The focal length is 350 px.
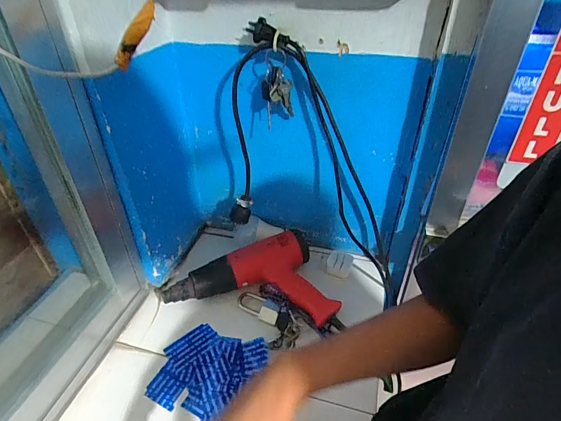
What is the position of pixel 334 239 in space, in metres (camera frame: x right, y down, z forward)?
(0.110, 0.059, 0.725)

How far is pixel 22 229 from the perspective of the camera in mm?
661

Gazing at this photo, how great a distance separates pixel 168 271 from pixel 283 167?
29.6 cm

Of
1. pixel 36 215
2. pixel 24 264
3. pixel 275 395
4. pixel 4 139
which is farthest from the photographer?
pixel 24 264

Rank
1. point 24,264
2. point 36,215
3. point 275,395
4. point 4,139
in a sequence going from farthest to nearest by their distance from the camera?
1. point 24,264
2. point 36,215
3. point 4,139
4. point 275,395

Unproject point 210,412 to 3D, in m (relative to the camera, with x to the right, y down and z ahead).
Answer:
(-0.097, 0.280, 0.490)

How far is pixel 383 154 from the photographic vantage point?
584mm

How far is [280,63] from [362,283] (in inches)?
16.18

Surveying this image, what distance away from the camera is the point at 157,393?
508 mm

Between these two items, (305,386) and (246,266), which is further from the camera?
(246,266)

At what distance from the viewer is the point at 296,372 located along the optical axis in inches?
12.80

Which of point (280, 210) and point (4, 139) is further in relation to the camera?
point (280, 210)

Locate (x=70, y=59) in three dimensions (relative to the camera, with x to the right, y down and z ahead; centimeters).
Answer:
(-24.4, -17.5, 41.1)

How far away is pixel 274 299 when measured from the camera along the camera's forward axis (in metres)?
0.618

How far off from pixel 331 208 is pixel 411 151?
0.610ft

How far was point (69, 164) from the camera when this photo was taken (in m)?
0.474

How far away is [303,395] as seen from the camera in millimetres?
321

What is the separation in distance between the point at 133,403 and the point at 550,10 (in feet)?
2.341

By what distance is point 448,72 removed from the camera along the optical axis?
463 millimetres

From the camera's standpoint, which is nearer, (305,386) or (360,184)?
(305,386)

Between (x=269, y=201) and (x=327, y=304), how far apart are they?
0.761ft

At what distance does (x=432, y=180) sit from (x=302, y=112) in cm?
23.9

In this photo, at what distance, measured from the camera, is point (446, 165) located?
0.533m
